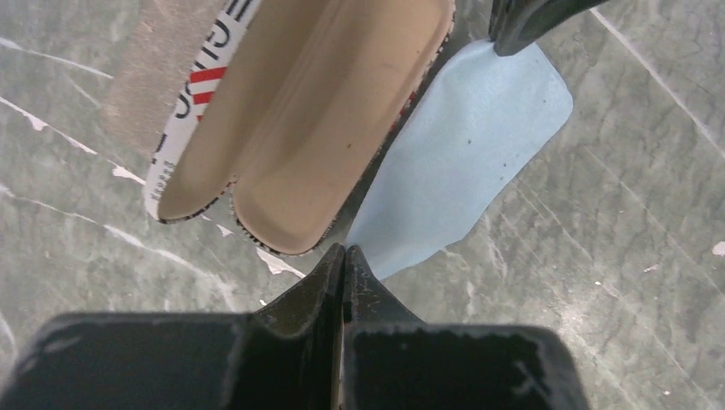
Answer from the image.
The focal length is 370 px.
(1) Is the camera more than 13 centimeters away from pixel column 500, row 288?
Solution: Yes
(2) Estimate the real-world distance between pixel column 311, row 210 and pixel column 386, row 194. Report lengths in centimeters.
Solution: 5.6 centimeters
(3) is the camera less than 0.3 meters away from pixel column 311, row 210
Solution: Yes
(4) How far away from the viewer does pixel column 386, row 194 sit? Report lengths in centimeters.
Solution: Roughly 17.7 centimeters from the viewpoint.
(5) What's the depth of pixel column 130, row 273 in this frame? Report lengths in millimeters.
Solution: It's roughly 247 millimeters from the lens.
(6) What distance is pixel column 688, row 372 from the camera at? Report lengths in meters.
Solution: Somewhere near 0.181 meters.
